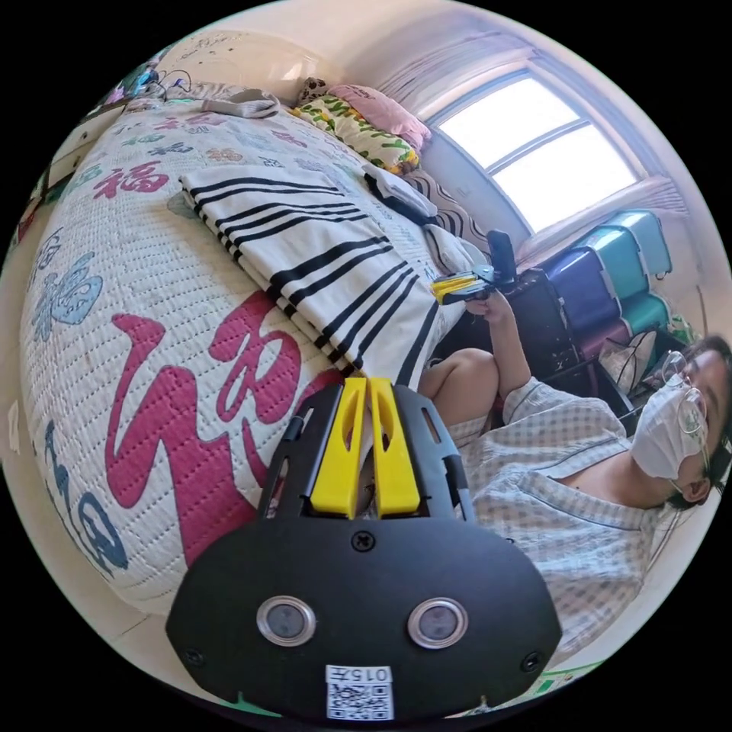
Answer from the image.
I want to know how far the folded garment at (x=400, y=195) is from the surface at (x=268, y=457). Reply in plain English.
The distance is about 31.6 inches.
Looking at this photo, what's the depth of the surface at (x=268, y=457)? Reply in plain English.
Approximately 4.6 inches.
Is the surface at (x=308, y=302) nearer to the camera than the folded garment at (x=400, y=195), or the other way round? Reply in plain English.
The surface at (x=308, y=302) is nearer.
Depth ordering question: the surface at (x=296, y=241) in front of the surface at (x=245, y=377) relative to the camera? Write 1 for yes and 0 for no.
0
What's the camera's distance to the surface at (x=295, y=219)? Reply in plain English.
The camera is 7.9 inches from the surface at (x=295, y=219).
